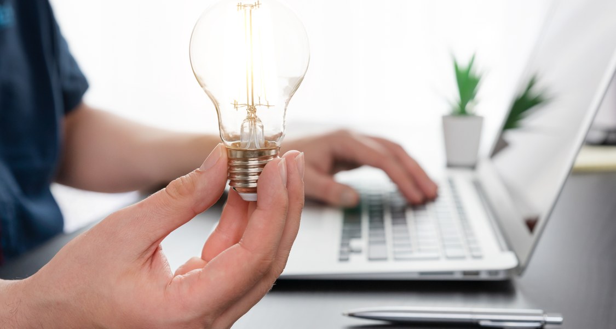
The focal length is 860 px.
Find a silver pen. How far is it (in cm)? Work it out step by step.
Location: (461, 315)
Endpoints: (343, 313), (562, 319)
Size in pixels = √((562 − 343)² + (319 − 313)²) = 219 px
Real size ≈ 15.2 cm
Distance from the camera = focal length × real size ÷ size in pixels = 860 × 15.2 ÷ 219 = 59.7 cm
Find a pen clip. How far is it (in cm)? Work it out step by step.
Location: (509, 324)
Endpoints: (479, 323), (542, 324)
Size in pixels = √((542 − 479)² + (324 − 323)²) = 63 px
Real size ≈ 4.3 cm
Distance from the camera = focal length × real size ÷ size in pixels = 860 × 4.3 ÷ 63 = 58.7 cm
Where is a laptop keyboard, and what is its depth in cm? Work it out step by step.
Location: (408, 229)
Endpoints: (343, 227), (472, 229)
Size in pixels = √((472 − 343)² + (229 − 227)²) = 129 px
Real size ≈ 11.1 cm
Distance from the camera = focal length × real size ÷ size in pixels = 860 × 11.1 ÷ 129 = 74.0 cm
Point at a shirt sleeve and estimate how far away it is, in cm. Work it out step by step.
Location: (68, 73)
Endpoints: (55, 20), (75, 107)
Size in pixels = √((75 − 55)² + (107 − 20)²) = 89 px
Real size ≈ 10.9 cm
Distance from the camera = focal length × real size ÷ size in pixels = 860 × 10.9 ÷ 89 = 105.3 cm
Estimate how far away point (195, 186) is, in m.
0.53
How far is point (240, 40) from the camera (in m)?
0.60
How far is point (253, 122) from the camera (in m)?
0.59
